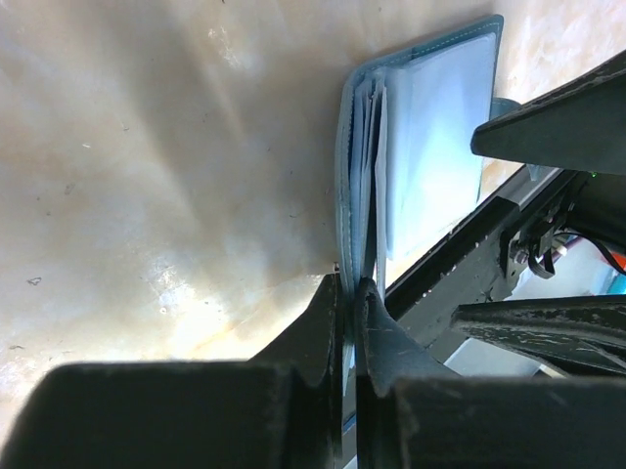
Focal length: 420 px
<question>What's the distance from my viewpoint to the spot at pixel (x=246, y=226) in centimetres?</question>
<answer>About 15.9 cm</answer>
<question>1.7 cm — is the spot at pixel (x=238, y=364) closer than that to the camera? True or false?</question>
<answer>False</answer>
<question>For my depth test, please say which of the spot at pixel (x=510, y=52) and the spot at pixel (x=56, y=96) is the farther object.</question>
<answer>The spot at pixel (x=510, y=52)</answer>
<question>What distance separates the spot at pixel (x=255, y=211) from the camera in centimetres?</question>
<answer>About 15.8 cm</answer>
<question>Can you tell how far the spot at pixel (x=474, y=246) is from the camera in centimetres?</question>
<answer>About 29.2 cm</answer>
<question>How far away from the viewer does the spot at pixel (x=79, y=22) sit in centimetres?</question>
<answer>About 9.9 cm</answer>
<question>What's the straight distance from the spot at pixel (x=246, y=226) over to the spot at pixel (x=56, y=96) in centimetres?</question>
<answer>About 7.2 cm</answer>
